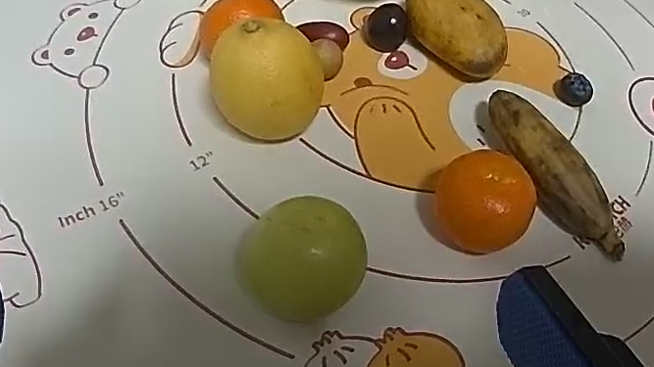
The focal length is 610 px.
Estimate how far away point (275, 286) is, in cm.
21.8
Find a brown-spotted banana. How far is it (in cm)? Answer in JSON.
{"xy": [552, 171], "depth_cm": 25.5}
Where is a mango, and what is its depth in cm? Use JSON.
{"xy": [456, 26], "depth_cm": 32.3}
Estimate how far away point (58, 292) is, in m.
0.24
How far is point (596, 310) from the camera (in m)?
0.22
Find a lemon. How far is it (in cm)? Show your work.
Position in the image: (265, 78)
Edges: (211, 49), (320, 106)
Span in pixels = sqrt((320 - 211)^2 + (106 - 49)^2) = 123 px
True span ≈ 5.8 cm
Depth = focal length * true span / span in pixels = 610 * 5.8 / 123 = 28.8 cm
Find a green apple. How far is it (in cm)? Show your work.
Position in the image: (302, 259)
Edges: (258, 303), (349, 213)
Span in pixels = sqrt((349 - 258)^2 + (303 - 213)^2) = 128 px
True span ≈ 4.9 cm
Depth = focal length * true span / span in pixels = 610 * 4.9 / 128 = 23.4 cm
